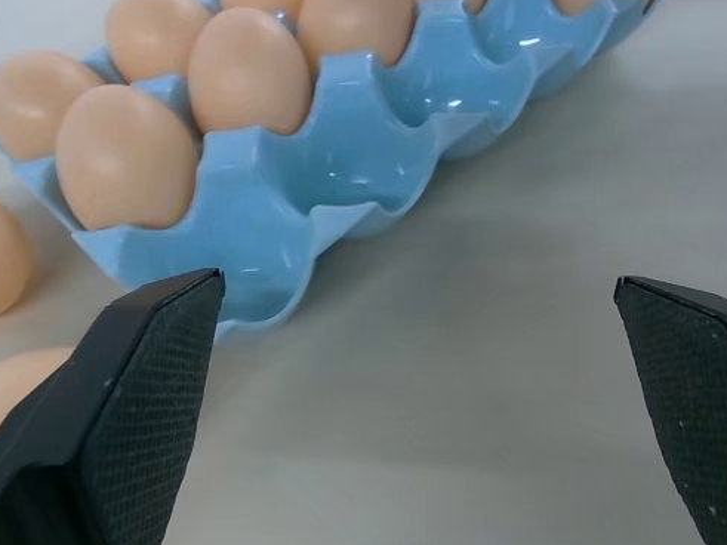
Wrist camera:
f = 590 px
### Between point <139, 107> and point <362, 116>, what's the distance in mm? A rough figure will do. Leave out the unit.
64

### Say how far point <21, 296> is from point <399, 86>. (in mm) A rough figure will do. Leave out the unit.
147

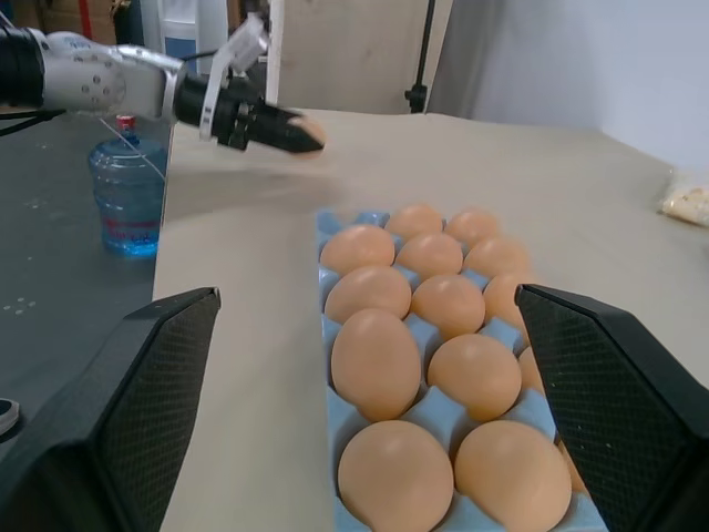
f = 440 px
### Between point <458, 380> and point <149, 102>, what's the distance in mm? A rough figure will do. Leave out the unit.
354

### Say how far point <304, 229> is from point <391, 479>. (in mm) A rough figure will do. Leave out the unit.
245

